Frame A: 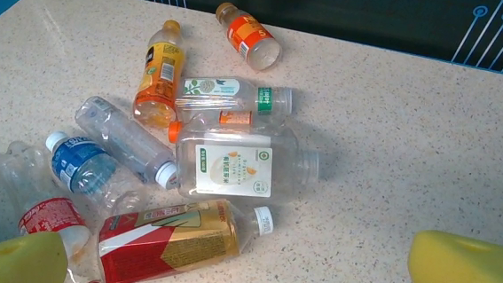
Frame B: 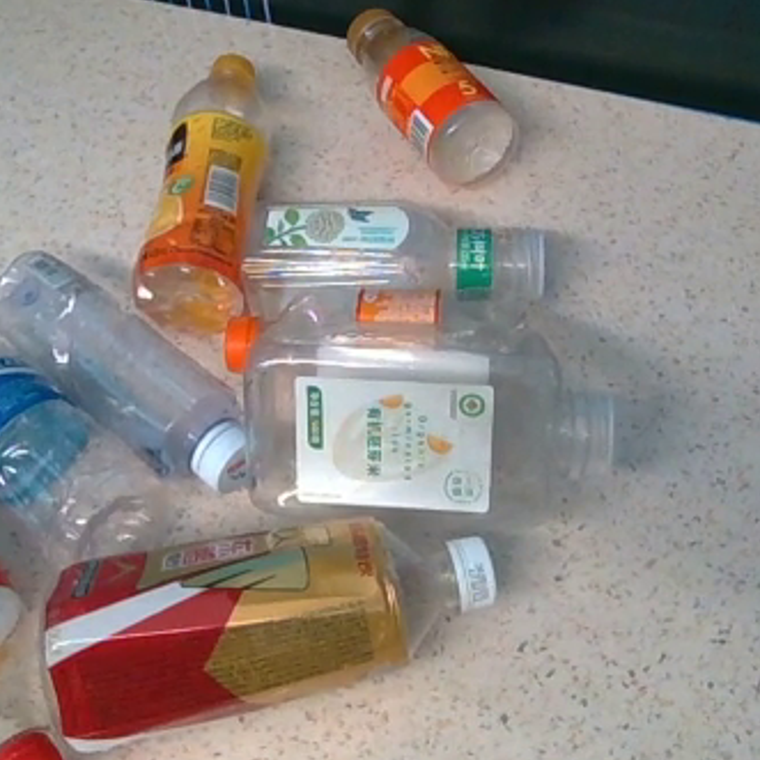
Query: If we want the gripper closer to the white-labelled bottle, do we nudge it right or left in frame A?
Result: left
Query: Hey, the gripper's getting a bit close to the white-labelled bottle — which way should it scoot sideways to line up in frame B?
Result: left
